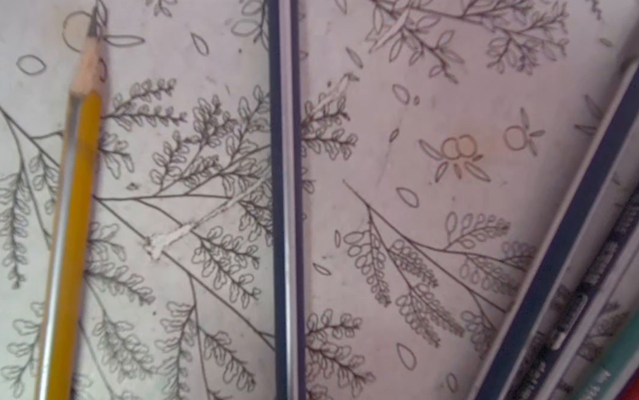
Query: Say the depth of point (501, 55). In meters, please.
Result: 0.108
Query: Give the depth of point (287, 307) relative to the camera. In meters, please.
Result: 0.094
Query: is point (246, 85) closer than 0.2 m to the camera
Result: Yes
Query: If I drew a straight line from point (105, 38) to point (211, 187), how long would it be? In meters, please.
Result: 0.041
